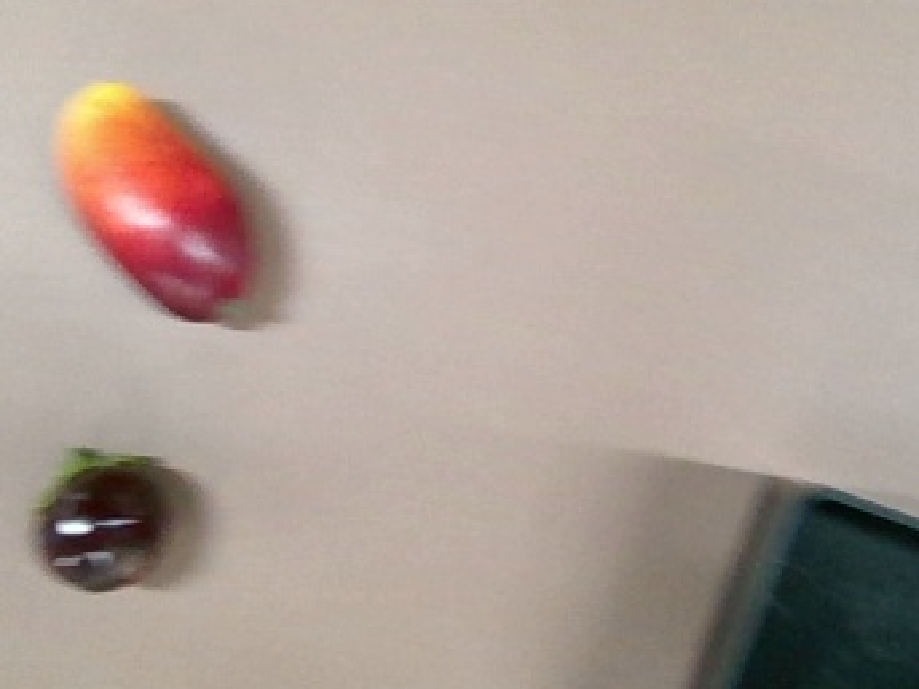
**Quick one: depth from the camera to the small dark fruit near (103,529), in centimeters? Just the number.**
47.0

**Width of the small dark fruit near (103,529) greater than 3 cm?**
Yes

